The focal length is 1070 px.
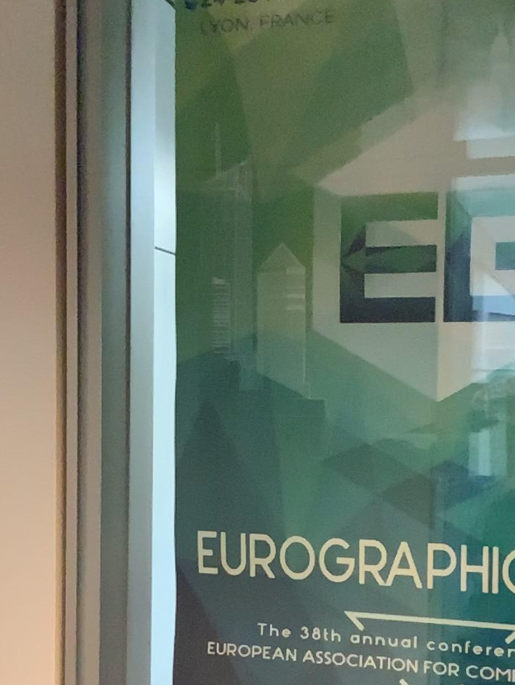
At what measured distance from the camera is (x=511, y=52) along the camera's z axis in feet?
2.50

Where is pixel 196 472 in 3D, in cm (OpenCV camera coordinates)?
(-5, 10, 83)

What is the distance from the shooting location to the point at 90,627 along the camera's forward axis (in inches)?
28.8

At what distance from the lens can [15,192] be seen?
2.49 ft

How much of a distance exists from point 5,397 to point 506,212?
1.23 feet

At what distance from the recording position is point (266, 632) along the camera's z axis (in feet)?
2.61

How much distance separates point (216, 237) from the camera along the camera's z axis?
0.82m

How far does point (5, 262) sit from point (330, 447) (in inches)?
10.6

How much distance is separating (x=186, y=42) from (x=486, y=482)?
1.31ft

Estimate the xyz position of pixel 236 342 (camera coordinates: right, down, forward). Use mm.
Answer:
(-16, 0, 817)

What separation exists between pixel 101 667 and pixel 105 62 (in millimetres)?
416

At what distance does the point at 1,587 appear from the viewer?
754 mm

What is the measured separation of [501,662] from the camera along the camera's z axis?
734 millimetres

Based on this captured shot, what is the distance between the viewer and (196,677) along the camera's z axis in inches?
32.5

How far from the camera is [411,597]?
76 centimetres

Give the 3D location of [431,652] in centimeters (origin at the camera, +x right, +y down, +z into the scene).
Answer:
(13, 22, 75)
